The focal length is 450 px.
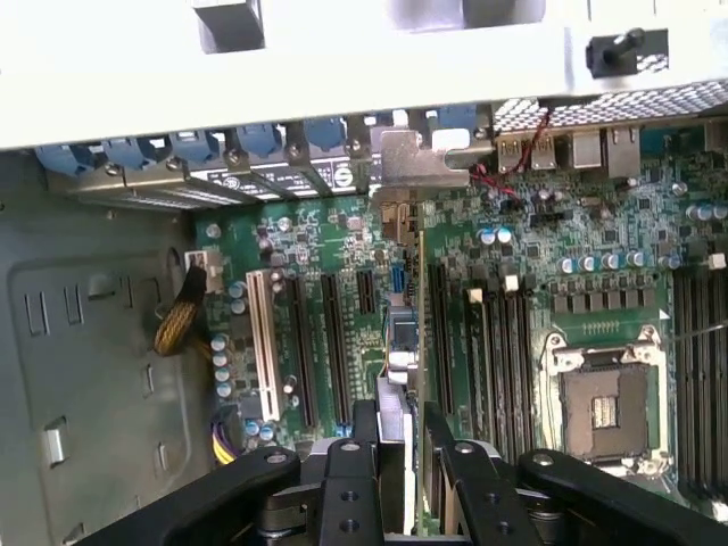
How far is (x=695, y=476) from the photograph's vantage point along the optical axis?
0.880ft

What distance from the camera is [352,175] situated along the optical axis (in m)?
0.19

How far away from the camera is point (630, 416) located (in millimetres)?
265

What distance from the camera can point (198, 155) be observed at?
0.14 meters

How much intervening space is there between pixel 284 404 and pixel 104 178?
16.4cm

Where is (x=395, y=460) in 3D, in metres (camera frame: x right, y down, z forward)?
(0.009, 0.049, 0.121)

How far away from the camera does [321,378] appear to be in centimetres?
26.5

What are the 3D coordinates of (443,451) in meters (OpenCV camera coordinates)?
(0.019, 0.042, 0.108)

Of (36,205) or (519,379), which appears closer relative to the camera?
(36,205)

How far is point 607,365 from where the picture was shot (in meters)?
0.26

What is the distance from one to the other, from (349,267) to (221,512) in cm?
18.4

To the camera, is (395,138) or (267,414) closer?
(395,138)

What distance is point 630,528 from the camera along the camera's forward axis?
0.08 meters

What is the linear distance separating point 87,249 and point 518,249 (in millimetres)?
214

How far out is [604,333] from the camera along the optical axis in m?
0.26

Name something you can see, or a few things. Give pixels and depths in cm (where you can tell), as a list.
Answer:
- gpu [415, 296]
- motherboard [319, 228]: 25.8 cm

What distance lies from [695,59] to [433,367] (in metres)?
0.19
